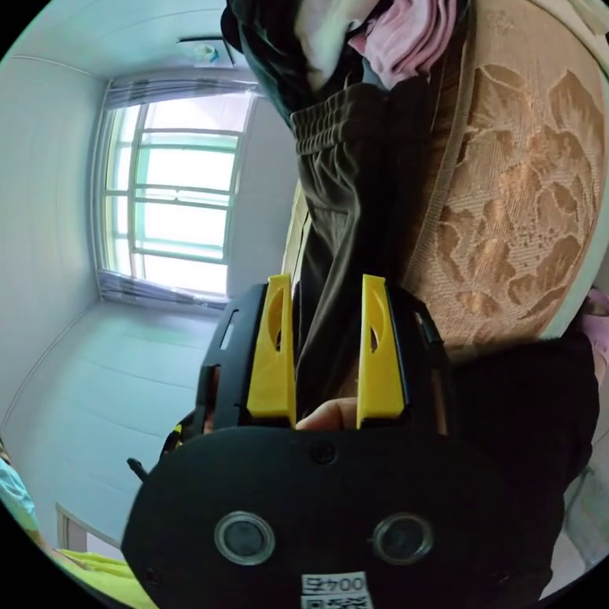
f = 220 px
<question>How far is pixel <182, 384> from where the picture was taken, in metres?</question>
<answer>Its depth is about 2.497 m.</answer>
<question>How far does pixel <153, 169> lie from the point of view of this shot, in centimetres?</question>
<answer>Estimated at 243.8 cm.</answer>
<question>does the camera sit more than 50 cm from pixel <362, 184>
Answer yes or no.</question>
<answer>No.</answer>
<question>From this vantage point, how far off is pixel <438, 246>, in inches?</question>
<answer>That's 7.9 in.</answer>
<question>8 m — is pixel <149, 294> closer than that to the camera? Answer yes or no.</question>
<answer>Yes.</answer>
